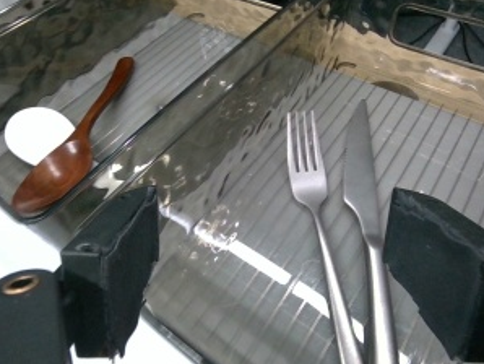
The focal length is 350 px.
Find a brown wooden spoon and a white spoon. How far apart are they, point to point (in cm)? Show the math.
Brown wooden spoon: pixel (67, 153), depth ~ 22.9 cm
White spoon: pixel (34, 134), depth ~ 25.5 cm
Gap across the image ~ 4.0 cm
Depth gap = 25.5 - 22.9 = 2.6 cm
Distance = sqrt(gap across the image**2 + depth gap**2) = sqrt(4.0**2 + 2.6**2) = 4.8 cm
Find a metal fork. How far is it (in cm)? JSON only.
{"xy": [311, 190], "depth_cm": 22.9}
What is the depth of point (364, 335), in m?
0.180
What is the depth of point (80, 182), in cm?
15.4
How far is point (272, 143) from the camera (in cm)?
25.6
